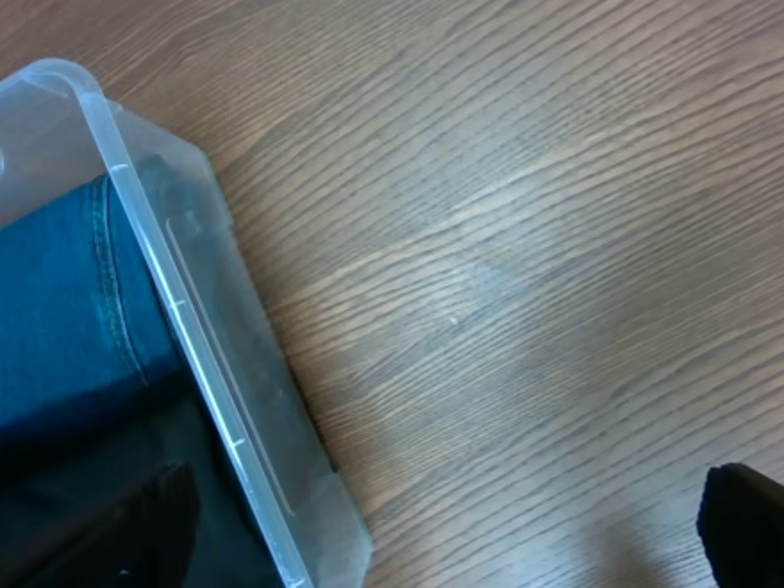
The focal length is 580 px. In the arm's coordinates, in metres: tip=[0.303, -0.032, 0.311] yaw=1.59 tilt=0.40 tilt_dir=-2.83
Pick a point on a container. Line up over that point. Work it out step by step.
Container: at (38, 133)
Spot straight below the gripper: (505, 308)
Offset right in the image: about -0.285 m
Offset up in the image: about 0.111 m
Image right, in the arm's axes = (cos(yaw), sin(yaw)) = (cos(1.59), sin(1.59)) = (-0.019, 1.000)
Image up, in the arm's axes = (-sin(yaw), cos(yaw)) = (-1.000, -0.019)
Move = offset right * image right + offset up * image up = -0.285 * (-0.019, 1.000) + 0.111 * (-1.000, -0.019) = (-0.106, -0.287) m
New position = tip + move = (0.303, -0.032) + (-0.106, -0.287) = (0.197, -0.319) m
Distance to move = sqrt((-0.106)^2 + (-0.287)^2) = 0.306 m
Already lined up (within 0.02 m)? 0.306 >= 0.02, so no
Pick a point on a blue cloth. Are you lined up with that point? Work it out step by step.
Blue cloth: at (58, 333)
Spot straight below the gripper: (505, 308)
Offset right in the image: about -0.291 m
Offset up in the image: about -0.015 m
Image right, in the arm's axes = (cos(yaw), sin(yaw)) = (cos(1.59), sin(1.59)) = (-0.019, 1.000)
Image up, in the arm's axes = (-sin(yaw), cos(yaw)) = (-1.000, -0.019)
Move = offset right * image right + offset up * image up = -0.291 * (-0.019, 1.000) + (-0.015) * (-1.000, -0.019) = (0.021, -0.291) m
New position = tip + move = (0.303, -0.032) + (0.021, -0.291) = (0.324, -0.323) m
Distance to move = sqrt(0.021^2 + (-0.291)^2) = 0.292 m
Lined up (within 0.02 m)? 0.292 >= 0.02, so no
